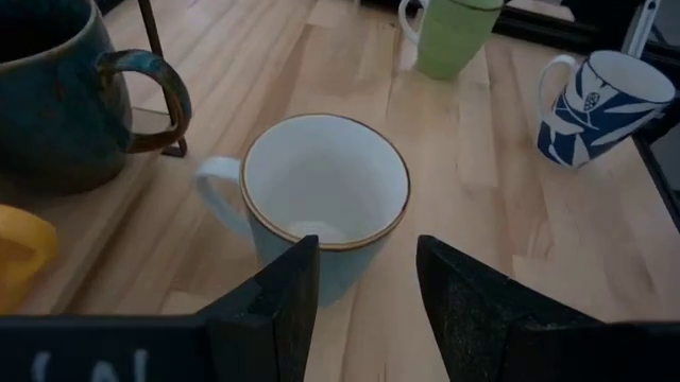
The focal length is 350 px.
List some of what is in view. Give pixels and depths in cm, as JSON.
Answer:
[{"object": "mug", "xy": [324, 202], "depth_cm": 24.9}]

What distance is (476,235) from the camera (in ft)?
1.08

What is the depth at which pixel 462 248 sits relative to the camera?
318mm

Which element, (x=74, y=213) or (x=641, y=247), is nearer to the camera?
(x=74, y=213)

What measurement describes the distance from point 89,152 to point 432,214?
0.28 m

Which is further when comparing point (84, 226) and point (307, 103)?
point (307, 103)

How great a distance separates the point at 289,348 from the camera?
0.225ft

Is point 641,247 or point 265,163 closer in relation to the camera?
point 265,163

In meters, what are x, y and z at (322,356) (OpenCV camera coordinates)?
(-0.014, 0.115, 0.245)

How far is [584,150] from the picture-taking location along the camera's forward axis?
0.38 metres

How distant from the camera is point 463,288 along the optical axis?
7.5 cm

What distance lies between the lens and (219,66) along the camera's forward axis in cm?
42.1

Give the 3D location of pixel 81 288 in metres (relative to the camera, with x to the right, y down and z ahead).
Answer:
(-0.188, 0.067, 0.245)

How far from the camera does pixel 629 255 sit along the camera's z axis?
34.4cm

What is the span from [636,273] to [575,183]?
11.2 centimetres

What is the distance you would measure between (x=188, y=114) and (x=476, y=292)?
0.648ft

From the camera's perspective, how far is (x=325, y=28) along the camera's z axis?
0.51m

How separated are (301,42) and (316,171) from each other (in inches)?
12.56
